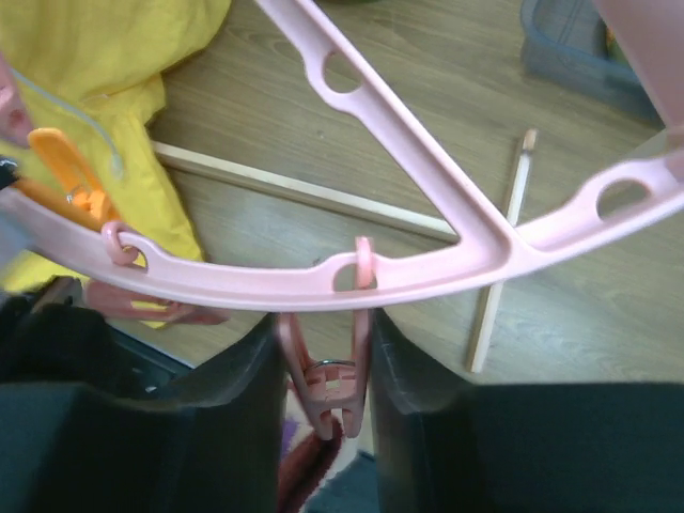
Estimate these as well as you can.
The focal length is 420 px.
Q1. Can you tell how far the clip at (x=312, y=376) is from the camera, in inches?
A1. 5.0 inches

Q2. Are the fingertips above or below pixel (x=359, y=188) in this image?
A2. below

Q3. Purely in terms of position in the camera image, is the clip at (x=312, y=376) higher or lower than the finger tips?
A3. lower

